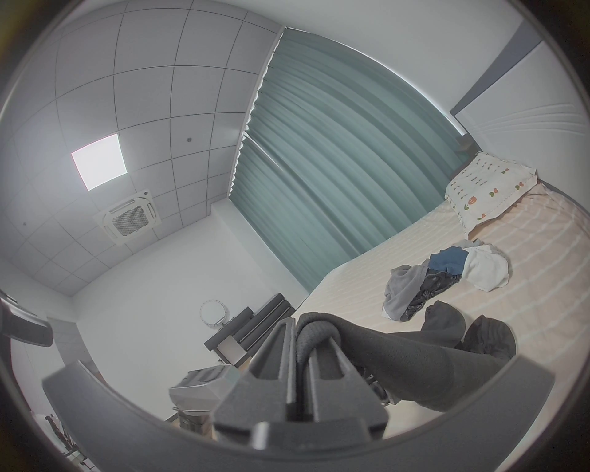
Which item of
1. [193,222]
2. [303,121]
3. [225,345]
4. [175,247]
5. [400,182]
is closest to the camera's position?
[400,182]

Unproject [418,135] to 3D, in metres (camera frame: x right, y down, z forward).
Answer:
(1.092, -0.892, 1.034)

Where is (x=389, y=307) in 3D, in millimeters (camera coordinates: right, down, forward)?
(361, 271, 520)

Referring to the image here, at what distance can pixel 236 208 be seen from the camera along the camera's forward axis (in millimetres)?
3489

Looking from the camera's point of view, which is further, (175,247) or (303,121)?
(175,247)

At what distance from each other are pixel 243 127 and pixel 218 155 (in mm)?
614

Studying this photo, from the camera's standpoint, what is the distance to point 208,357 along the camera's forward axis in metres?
2.22

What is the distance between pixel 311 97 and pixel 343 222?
1536 mm

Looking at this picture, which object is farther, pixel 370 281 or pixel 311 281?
pixel 311 281

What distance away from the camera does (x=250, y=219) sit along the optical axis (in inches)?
131.70

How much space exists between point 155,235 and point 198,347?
229.3cm

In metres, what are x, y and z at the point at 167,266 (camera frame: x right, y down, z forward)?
(-2.552, 0.605, 2.623)

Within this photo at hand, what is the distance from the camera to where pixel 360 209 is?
1.74 metres

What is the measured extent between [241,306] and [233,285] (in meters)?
0.47

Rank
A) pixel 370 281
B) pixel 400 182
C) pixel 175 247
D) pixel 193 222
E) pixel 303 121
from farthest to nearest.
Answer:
pixel 193 222 > pixel 175 247 > pixel 303 121 > pixel 400 182 > pixel 370 281

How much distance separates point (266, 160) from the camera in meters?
2.27

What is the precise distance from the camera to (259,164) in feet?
7.92

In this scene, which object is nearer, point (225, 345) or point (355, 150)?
point (355, 150)

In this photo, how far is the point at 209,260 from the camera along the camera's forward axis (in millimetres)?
3045

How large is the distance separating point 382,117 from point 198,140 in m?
2.28

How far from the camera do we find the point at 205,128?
173.7cm

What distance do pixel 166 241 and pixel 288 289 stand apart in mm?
2794

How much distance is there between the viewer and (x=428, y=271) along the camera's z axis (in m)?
0.47
